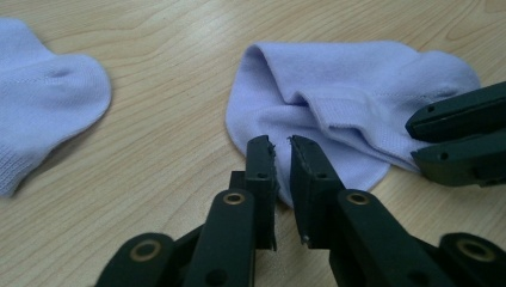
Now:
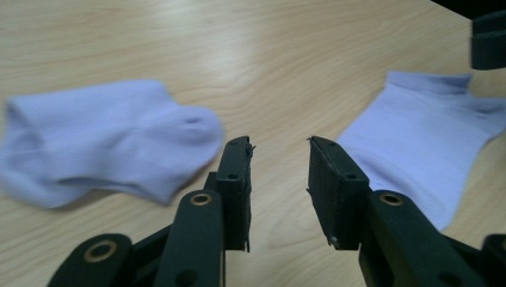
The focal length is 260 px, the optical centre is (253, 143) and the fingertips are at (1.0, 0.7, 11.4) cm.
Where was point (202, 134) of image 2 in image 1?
[72, 92]
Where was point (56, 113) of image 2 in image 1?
out of view
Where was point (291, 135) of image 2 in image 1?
[213, 88]
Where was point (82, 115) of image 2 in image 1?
out of view
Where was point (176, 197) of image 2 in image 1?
[27, 185]
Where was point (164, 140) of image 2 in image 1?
[12, 103]
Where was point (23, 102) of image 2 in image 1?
out of view
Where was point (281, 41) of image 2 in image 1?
out of view
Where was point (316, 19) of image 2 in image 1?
out of view
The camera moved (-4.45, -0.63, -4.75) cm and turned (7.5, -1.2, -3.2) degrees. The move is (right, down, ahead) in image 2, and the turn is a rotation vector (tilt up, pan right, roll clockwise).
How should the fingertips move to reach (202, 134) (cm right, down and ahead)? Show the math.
Match in image 1: (72, 92)
Lens distortion: small
Corrected for the turn = (72, 92) rotated by (-7.5, 1.2, 3.2) degrees = (85, 118)
Disparity in x = 85 − 202 = -117 px
Pixels from centre = 85 − 253 = -168 px
Depth = (focal length × move right − pixels from centre × move ahead) / disparity = (260 × (-4.45) − (-168) × (-4.75)) / (-117) = (-1157 − 798) / (-117) = -1955 / (-117) = 16.7 cm
Right of the camera = (x − centre x) × depth / focal length = (202 − 253) × 16.7 / 260 = -3.3 cm
Down from the camera = (y − centre y) × depth / focal length = (134 − 143) × 16.7 / 260 = -0.6 cm
Offset = (right, down, depth) − fingertips = (-3.3, -0.6, 16.7) − (1.0, 0.7, 11.4) = (-4.3, -1.3, 5.3) cm
Between the fingers? no
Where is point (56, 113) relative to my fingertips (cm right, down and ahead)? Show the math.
Match in image 1: out of view, so can't triangulate
Depth ≈ 14.8 cm
Right of the camera = (x − centre x) × depth / focal length = (56 − 253) × 14.8 / 260 = -11.2 cm
Down from the camera = (y − centre y) × depth / focal length = (113 − 143) × 14.8 / 260 = -1.7 cm
Offset = (right, down, depth) − fingertips = (-11.2, -1.7, 14.8) − (1.0, 0.7, 11.4) = (-12.2, -2.4, 3.4) cm
Between the fingers? no
